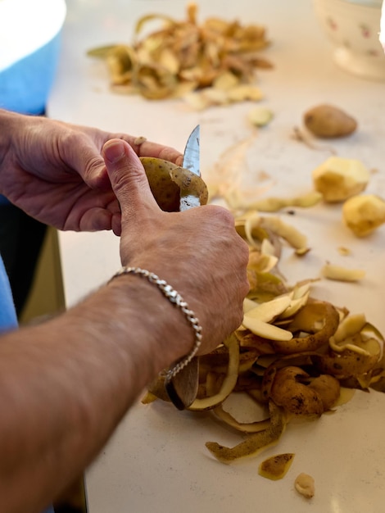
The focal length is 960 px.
<question>The silver chain bracelet — how long is it (centimeters)?</question>
<answer>6.6 centimetres</answer>
<question>I need the width of the silver chain bracelet. I need it in centimeters.</question>
<answer>0.7 centimetres</answer>
<question>From the image, estimate how long the paring knife really is. I need it in centimeters.</question>
<answer>20.3 centimetres</answer>
